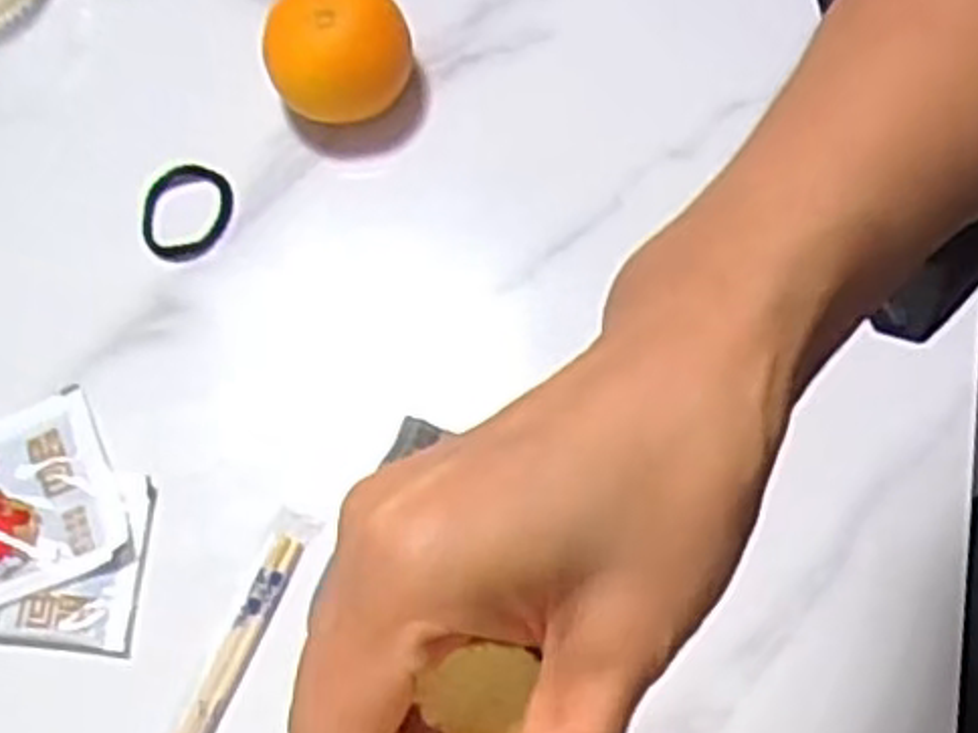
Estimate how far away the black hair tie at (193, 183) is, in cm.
58.4
